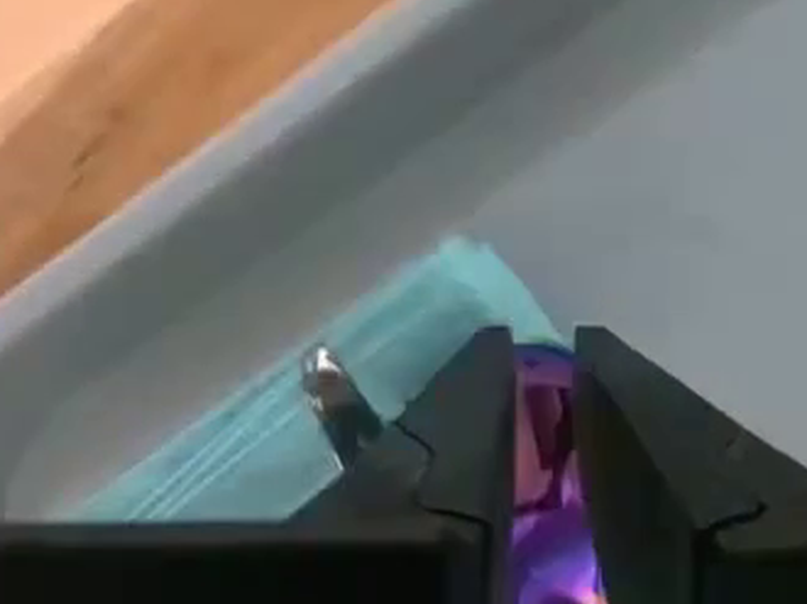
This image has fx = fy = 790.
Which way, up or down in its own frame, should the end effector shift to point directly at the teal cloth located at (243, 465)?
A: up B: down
B
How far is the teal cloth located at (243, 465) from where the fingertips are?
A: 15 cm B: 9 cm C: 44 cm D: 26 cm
B
